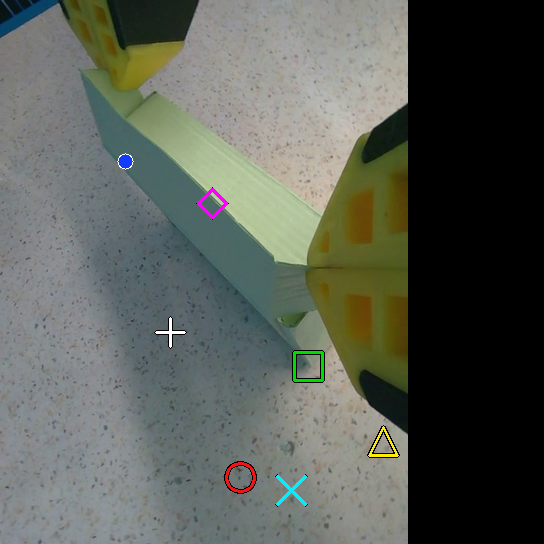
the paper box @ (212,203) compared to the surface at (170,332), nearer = The paper box @ (212,203)
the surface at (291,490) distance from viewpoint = 19 cm
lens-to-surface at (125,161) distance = 20 cm
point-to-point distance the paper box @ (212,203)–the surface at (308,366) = 13 cm
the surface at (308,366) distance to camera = 21 cm
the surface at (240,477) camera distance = 20 cm
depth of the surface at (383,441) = 18 cm
